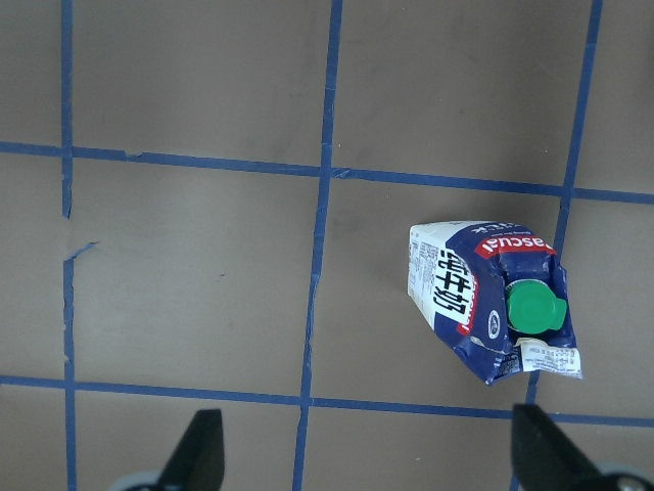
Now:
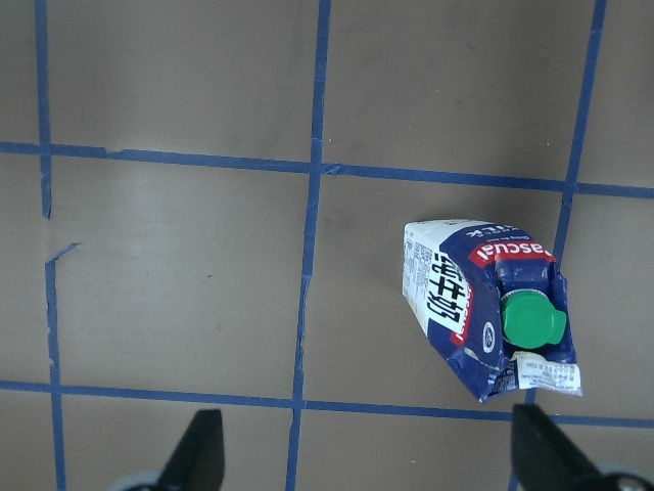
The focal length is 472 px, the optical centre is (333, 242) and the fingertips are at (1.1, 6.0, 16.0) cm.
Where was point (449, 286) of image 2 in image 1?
[454, 281]
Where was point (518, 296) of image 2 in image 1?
[521, 285]
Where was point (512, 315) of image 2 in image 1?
[516, 303]
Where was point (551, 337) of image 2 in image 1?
[552, 322]
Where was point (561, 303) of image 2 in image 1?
[561, 291]
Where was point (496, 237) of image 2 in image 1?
[499, 232]
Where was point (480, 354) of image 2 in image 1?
[486, 340]
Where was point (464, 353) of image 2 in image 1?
[470, 341]
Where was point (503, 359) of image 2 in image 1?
[508, 344]
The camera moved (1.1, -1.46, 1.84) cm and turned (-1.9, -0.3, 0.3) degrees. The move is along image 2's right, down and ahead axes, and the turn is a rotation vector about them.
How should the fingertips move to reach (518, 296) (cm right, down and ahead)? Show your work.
Same point in image 1: (521, 285)
Lens distortion: small
Corrected for the turn = (521, 285) rotated by (1.9, 0.3, -0.3) degrees = (524, 268)
Shift in y = 268 - 296 = -28 px
Pixels from centre = 268 - 242 = 26 px
Depth = (focal length × move down - pixels from centre × move ahead) / shift = (472 × (-1.46) - 26 × 1.84) / (-28) = (-689.12 - 47.84) / (-28) = -736.96 / (-28) = 26.3 cm
Right of the camera = (x - centre x) × depth / focal length = (518 - 333) × 26.3 / 472 = 10.3 cm
Down from the camera = (y - centre y) × depth / focal length = (296 - 242) × 26.3 / 472 = 3.0 cm
From the fingertips = (right, down, depth) - fingertips = (10.3, 3.0, 26.3) - (1.1, 6.0, 16.0) = (9.2, -3.0, 10.3) cm
If I closed now, would that point be between the fingertips? no
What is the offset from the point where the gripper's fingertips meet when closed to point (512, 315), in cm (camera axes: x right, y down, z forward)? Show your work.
Same point in image 1: (516, 303)
Lens distortion: small
Corrected for the turn = (516, 303) rotated by (1.9, 0.3, -0.3) degrees = (518, 286)
Shift in y = 286 - 315 = -29 px
Pixels from centre = 286 - 242 = 44 px
Depth = (focal length × move down - pixels from centre × move ahead) / shift = (472 × (-1.46) - 44 × 1.84) / (-29) = (-689.12 - 80.96) / (-29) = -770.08 / (-29) = 26.6 cm
Right of the camera = (x - centre x) × depth / focal length = (512 - 333) × 26.6 / 472 = 10.1 cm
Down from the camera = (y - centre y) × depth / focal length = (315 - 242) × 26.6 / 472 = 4.1 cm
From the fingertips = (right, down, depth) - fingertips = (10.1, 4.1, 26.6) - (1.1, 6.0, 16.0) = (9.0, -1.9, 10.6) cm
If I closed now, would that point be between the fingertips? no
